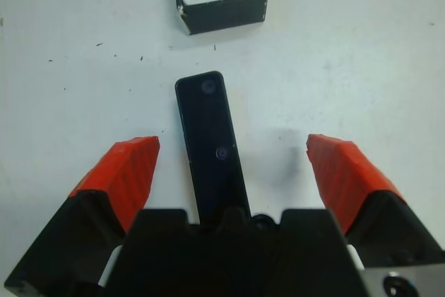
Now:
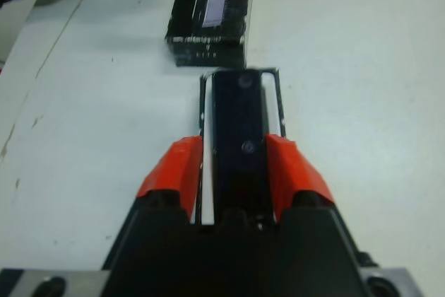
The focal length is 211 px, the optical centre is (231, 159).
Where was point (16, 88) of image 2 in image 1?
out of view
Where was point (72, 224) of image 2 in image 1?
[57, 39]
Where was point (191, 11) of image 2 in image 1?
out of view
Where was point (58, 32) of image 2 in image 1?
out of view
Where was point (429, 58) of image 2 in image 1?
out of view
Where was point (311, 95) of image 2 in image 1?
out of view
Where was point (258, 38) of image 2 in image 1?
out of view
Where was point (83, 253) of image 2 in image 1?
[74, 61]
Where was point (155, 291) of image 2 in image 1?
on the gripper
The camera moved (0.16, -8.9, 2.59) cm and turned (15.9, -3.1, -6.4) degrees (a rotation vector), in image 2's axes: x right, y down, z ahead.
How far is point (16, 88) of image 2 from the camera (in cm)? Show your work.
Same point in image 1: out of view, so can't triangulate
Estimated depth ≈ 16.7 cm
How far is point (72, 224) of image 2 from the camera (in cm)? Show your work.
Same point in image 1: (57, 39)
Lens distortion: small
With the camera's turn undone = (57, 39) rotated by (-15.9, 3.1, 6.4) degrees = (102, 96)
Shift in y = 96 - 224 = -128 px
Pixels from centre = 96 - 159 = -63 px
Depth = (focal length * move down - pixels from centre * move ahead) / shift = (211 * (-8.9) - (-63) * 2.59) / (-128) = (-1877.9 - (-163.17)) / (-128) = -1714.73 / (-128) = 13.4 cm
